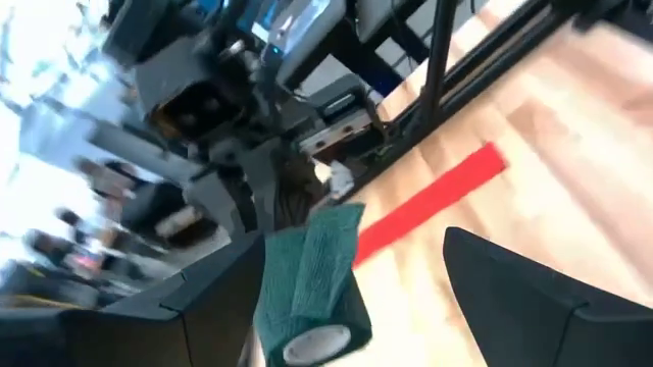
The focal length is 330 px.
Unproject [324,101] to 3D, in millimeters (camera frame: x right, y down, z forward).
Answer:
(-2, -50, 195)

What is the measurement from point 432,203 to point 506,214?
108 millimetres

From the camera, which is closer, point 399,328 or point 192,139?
point 192,139

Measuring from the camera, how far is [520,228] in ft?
1.16

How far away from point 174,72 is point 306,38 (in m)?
0.75

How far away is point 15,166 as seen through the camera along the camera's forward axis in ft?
11.58

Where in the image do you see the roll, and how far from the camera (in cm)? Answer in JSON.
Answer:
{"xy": [305, 300], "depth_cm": 13.9}

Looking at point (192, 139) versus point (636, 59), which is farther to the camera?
point (636, 59)

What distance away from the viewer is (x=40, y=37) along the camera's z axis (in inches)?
137.08

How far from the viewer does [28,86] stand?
11.551 feet

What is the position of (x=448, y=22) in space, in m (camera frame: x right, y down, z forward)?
(0.150, -0.206, 0.411)

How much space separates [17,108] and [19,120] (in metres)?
0.13

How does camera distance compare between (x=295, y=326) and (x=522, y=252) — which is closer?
(x=295, y=326)

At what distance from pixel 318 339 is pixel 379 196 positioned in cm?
43.5

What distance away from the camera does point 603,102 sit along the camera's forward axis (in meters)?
0.35

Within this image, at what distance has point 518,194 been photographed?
37.2 cm

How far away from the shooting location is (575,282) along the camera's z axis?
6.6 centimetres

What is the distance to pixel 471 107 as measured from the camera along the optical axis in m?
0.49
